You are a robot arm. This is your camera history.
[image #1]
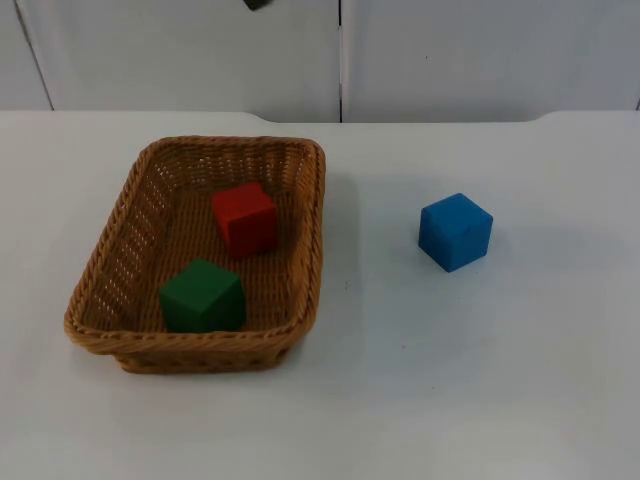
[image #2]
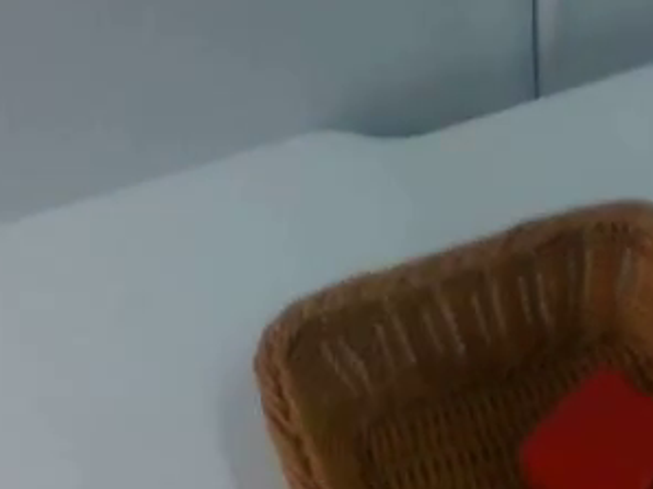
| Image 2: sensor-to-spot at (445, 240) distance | 662 mm. |
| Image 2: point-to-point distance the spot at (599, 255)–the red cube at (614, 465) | 117 mm. |
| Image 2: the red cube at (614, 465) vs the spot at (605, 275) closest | The red cube at (614, 465). |
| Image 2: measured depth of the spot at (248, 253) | 673 mm. |
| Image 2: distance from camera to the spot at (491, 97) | 759 mm. |
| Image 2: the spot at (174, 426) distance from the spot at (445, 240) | 162 mm. |
